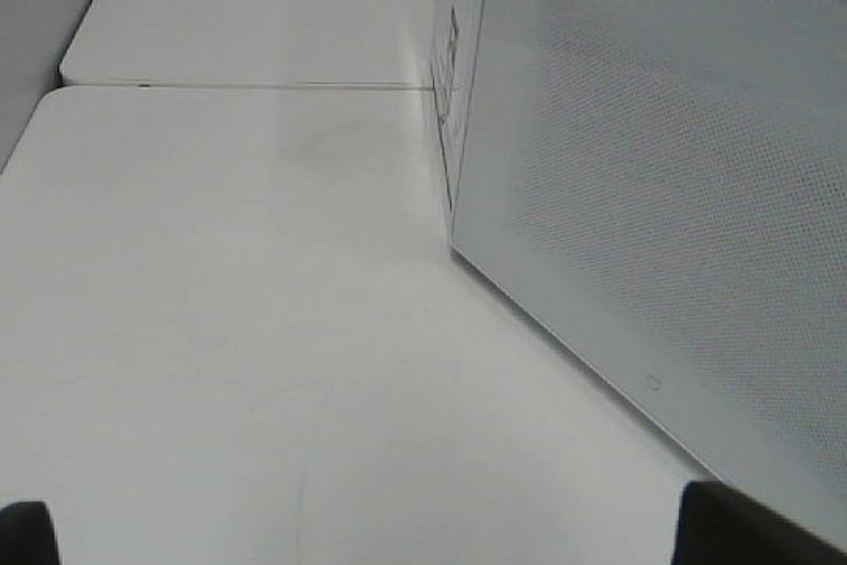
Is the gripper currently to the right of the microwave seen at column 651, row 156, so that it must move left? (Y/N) N
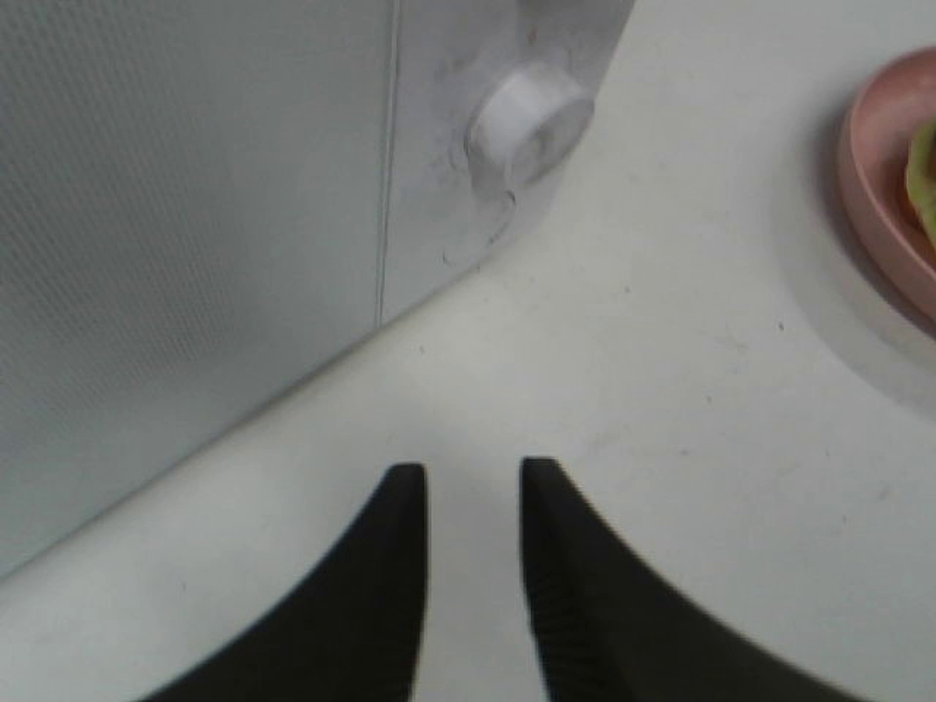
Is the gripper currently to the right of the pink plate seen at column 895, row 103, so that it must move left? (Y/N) N
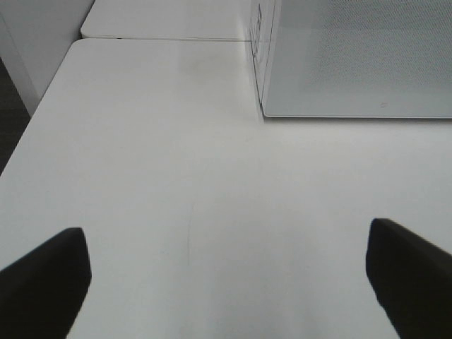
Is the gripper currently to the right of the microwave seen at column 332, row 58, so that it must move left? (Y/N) N
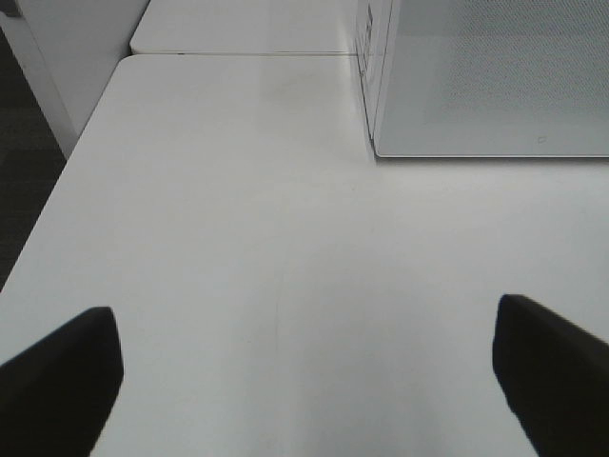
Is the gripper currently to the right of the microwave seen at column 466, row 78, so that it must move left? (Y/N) N
